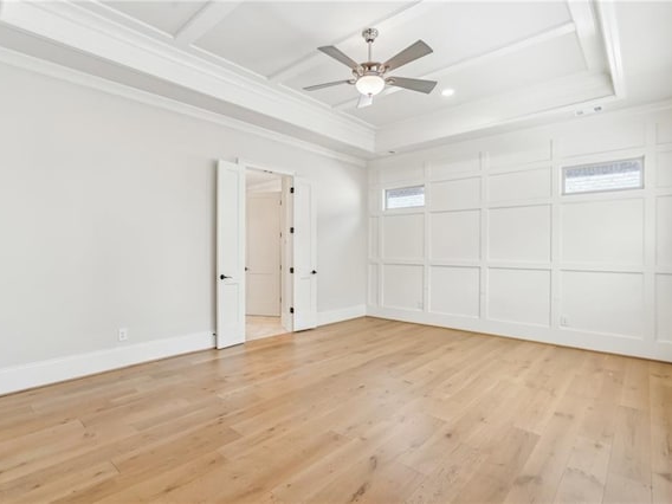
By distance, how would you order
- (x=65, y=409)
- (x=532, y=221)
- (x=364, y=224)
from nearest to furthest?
(x=65, y=409)
(x=532, y=221)
(x=364, y=224)

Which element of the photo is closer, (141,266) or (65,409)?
(65,409)

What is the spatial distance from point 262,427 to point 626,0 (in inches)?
157

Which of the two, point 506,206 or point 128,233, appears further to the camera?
point 506,206

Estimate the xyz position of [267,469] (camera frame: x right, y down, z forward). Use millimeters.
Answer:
(-397, 1262, 2078)

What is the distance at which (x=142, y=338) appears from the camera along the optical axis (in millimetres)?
3941

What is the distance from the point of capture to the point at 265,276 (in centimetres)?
700

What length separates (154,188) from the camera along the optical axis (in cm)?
404

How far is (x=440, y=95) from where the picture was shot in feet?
15.5

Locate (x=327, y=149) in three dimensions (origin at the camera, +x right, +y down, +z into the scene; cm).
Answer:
(-15, -173, 607)

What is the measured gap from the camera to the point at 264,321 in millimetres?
6374

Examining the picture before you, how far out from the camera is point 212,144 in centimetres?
457

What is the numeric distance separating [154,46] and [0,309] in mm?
2777

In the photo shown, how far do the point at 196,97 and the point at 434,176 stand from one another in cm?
381

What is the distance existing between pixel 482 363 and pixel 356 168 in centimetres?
410

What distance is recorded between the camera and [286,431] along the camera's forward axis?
2.51 metres

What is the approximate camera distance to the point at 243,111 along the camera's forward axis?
14.6 feet

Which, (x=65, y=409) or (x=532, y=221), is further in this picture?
(x=532, y=221)

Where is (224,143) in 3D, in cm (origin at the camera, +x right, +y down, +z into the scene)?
(-148, -143, 470)

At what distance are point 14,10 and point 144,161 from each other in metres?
1.55

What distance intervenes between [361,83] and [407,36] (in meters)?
0.70

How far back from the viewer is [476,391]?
3.28 m

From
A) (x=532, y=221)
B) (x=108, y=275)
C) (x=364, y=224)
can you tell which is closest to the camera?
(x=108, y=275)
